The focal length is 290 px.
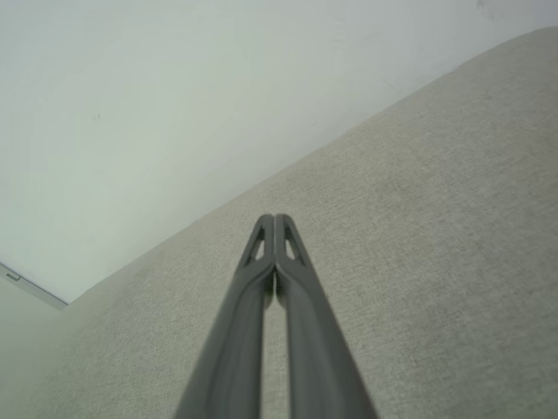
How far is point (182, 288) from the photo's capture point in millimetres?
350

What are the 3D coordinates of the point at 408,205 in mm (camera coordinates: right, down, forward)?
(109, -3, 241)

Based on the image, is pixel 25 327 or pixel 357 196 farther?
pixel 25 327

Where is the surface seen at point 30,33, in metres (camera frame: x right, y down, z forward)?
(-0.477, -0.338, 0.502)

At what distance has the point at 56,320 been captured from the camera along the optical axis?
0.639m

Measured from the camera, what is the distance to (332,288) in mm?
223

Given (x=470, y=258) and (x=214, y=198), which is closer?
(x=470, y=258)

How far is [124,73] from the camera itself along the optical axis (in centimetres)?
54.6

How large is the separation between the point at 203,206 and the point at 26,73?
0.457 metres

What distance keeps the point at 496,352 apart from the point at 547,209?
100 millimetres

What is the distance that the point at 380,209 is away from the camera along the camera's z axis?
0.256 m

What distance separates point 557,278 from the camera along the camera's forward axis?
15.1cm

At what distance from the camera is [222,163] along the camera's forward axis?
653 millimetres

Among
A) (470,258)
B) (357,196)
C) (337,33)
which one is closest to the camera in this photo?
(470,258)

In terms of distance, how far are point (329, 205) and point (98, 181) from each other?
2.077 feet

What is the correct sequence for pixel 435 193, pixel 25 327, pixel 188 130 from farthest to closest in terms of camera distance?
pixel 25 327, pixel 188 130, pixel 435 193

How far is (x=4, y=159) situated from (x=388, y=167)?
858 millimetres

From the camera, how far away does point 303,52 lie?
0.528m

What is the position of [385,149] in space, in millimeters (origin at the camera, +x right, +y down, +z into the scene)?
(120, -68, 323)

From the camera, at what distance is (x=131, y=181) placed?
0.683 meters

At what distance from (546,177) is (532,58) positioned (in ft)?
0.654

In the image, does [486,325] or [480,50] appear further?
[480,50]

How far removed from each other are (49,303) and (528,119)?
1.286 meters
